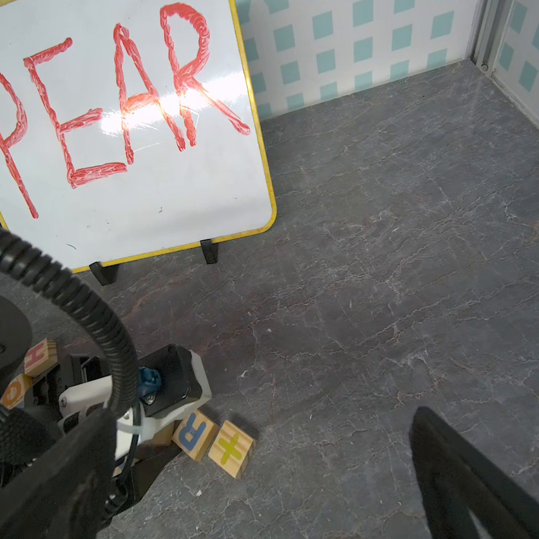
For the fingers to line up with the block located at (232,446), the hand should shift 1 in to the left.
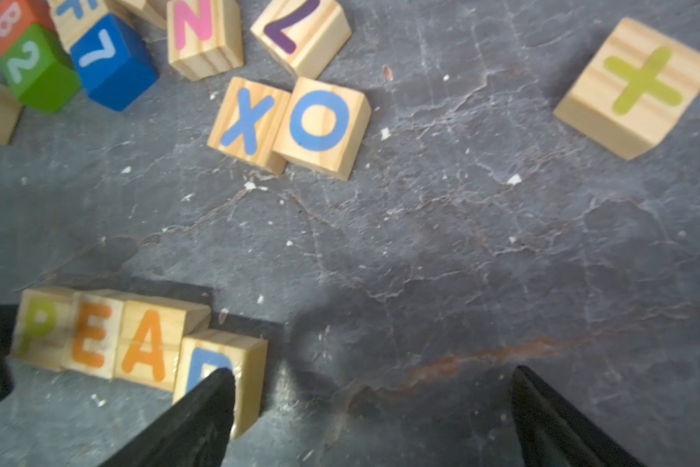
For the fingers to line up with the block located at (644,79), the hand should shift 3 in to the right.
